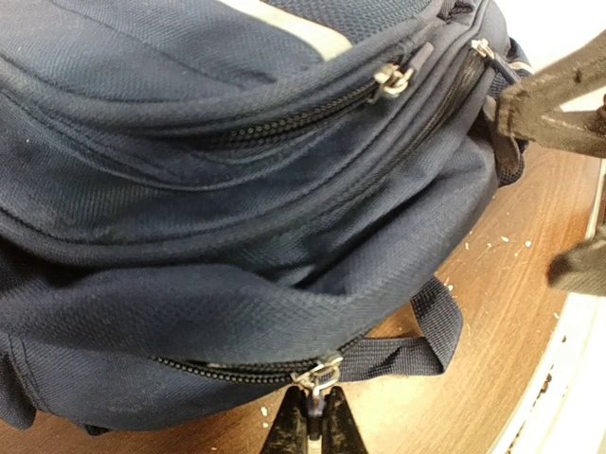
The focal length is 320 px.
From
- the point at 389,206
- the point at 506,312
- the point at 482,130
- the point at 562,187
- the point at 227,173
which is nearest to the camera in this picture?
the point at 227,173

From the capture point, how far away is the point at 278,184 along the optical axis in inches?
2.68

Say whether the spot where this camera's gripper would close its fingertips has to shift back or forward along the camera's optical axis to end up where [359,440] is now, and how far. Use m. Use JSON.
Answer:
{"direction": "back", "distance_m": 0.029}

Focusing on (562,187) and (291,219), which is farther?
(562,187)

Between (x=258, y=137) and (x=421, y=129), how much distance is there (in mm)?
55

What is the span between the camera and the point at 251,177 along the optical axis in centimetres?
6.5

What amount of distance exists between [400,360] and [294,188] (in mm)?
129

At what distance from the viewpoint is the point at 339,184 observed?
7.3 cm

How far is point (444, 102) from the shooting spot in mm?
97

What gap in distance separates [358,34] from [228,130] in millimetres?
43

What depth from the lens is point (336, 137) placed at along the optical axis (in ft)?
0.237

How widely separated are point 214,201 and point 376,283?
38 mm

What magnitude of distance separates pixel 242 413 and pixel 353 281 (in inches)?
4.38

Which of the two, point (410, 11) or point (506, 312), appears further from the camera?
point (506, 312)

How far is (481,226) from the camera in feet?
0.746

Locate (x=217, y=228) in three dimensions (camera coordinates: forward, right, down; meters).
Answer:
(0.061, -0.019, -0.002)

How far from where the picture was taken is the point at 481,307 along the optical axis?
195mm

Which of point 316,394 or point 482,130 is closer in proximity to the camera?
point 316,394

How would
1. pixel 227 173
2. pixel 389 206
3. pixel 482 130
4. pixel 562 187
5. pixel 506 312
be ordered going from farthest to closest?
pixel 562 187, pixel 506 312, pixel 482 130, pixel 389 206, pixel 227 173

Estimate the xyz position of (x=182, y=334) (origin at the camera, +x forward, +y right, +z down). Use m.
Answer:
(0.053, -0.023, 0.018)

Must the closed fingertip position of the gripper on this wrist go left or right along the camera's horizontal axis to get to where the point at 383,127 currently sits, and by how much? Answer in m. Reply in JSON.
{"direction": "right", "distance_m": 0.018}

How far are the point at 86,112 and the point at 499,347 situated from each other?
0.243m

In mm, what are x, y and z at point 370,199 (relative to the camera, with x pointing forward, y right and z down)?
(81, 15, -10)

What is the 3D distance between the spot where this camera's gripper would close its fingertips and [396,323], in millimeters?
96

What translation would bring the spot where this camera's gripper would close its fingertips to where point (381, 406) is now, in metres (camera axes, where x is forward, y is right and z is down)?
(0.060, 0.037, 0.039)

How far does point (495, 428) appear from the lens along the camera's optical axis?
15.9 centimetres

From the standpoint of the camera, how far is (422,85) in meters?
0.090
